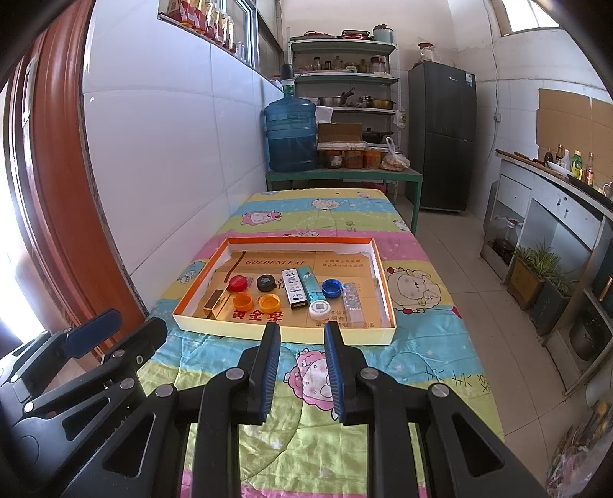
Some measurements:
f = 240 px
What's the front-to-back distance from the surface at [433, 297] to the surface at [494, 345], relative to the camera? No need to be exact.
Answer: 42 cm
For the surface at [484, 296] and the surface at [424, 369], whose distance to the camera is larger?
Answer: the surface at [484, 296]
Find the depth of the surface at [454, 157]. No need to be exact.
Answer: 167 cm
